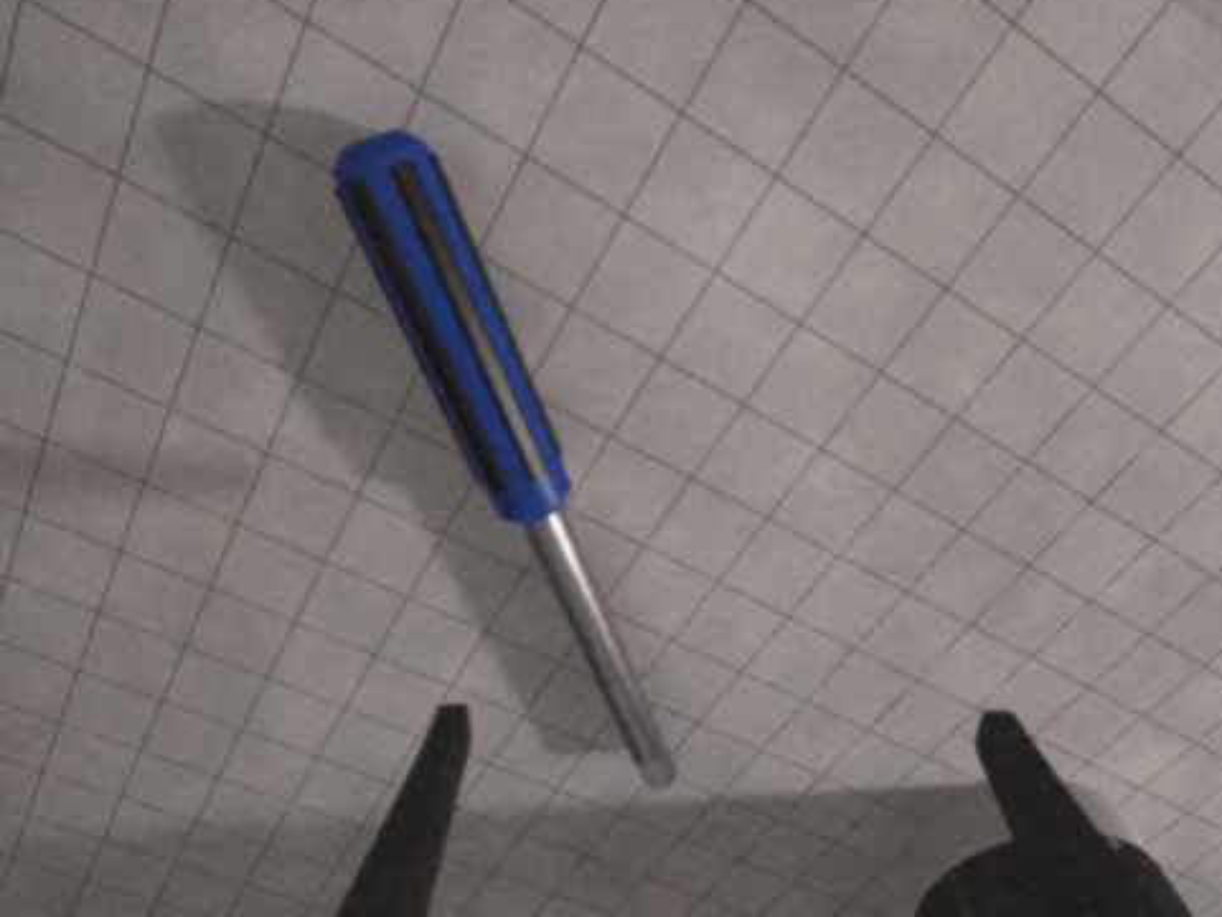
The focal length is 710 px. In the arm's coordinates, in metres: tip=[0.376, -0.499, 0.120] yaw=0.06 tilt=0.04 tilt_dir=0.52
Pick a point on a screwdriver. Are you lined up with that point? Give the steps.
Screwdriver: pixel (486, 397)
Where the gripper would land: (693, 513)
Error right in the image ~ -0.039 m
Error up in the image ~ 0.034 m
Image right, in the arm's axes = (cos(yaw), sin(yaw)) = (cos(0.06), sin(0.06)) = (0.998, 0.060)
Image up, in the arm's axes = (-sin(yaw), cos(yaw)) = (-0.060, 0.998)
Move = error right * image right + error up * image up = -0.039 * (0.998, 0.060) + 0.034 * (-0.060, 0.998) = (-0.041, 0.032) m
Target = tip + move = (0.376, -0.499) + (-0.041, 0.032) = (0.335, -0.467) m
Distance to move = sqrt((-0.041)**2 + 0.032**2) = 0.052 m
Lined up (within 0.02 m)? 0.052 >= 0.02, so no
